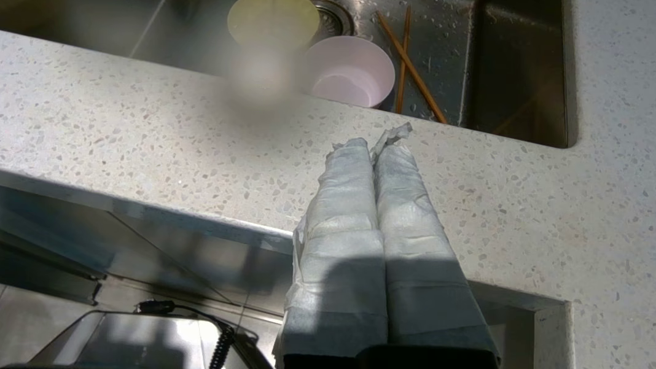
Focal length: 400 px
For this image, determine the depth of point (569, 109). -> 27.2 cm
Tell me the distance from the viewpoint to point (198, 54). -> 56.1 cm
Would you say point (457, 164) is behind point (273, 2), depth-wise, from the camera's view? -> No
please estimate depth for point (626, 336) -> 20.0 cm
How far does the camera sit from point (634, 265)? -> 21.6 cm
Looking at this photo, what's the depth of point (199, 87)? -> 26.4 cm
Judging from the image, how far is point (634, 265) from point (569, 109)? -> 11.2 cm
